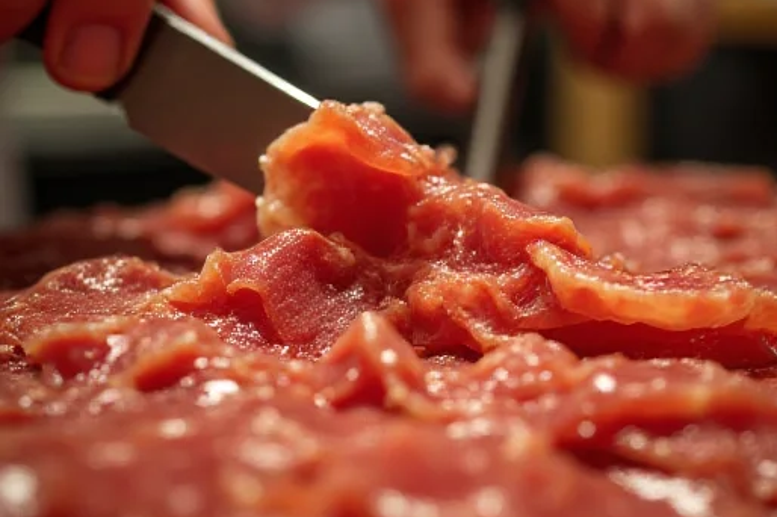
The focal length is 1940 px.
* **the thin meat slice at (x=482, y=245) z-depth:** 474 mm.
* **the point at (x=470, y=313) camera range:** 460 mm.
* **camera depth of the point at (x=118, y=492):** 394 mm.
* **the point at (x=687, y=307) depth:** 449 mm.
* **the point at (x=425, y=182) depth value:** 482 mm.
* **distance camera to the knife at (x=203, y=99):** 525 mm.
